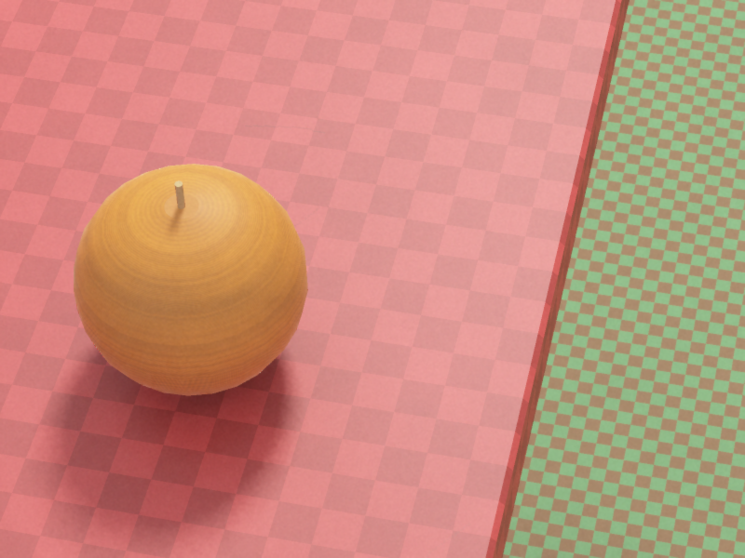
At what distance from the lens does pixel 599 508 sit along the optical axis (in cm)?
174.6

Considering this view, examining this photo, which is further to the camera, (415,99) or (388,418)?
(415,99)

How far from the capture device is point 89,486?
0.76 metres

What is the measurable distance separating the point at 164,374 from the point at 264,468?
0.05 meters

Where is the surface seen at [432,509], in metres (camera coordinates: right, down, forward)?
(0.019, 0.073, 0.748)

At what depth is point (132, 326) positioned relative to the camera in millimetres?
737

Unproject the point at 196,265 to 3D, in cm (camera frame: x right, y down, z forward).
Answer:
(-5.5, -0.4, 73.2)

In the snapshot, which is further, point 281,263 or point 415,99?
point 415,99

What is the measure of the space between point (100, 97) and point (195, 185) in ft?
0.46

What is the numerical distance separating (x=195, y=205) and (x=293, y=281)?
0.131 ft

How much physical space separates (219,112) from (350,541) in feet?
0.65

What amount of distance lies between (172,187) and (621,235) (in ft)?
3.95

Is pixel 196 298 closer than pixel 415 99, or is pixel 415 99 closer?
pixel 196 298

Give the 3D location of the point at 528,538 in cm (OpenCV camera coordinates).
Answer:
(11.4, 19.0, 173.0)

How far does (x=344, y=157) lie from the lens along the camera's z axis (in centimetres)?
85.1

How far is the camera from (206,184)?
0.75m

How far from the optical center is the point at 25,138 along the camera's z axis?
0.86 metres

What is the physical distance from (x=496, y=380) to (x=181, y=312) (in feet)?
0.38

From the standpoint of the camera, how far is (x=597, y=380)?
1825mm

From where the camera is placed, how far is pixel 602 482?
1.76m

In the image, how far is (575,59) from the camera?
0.88 m
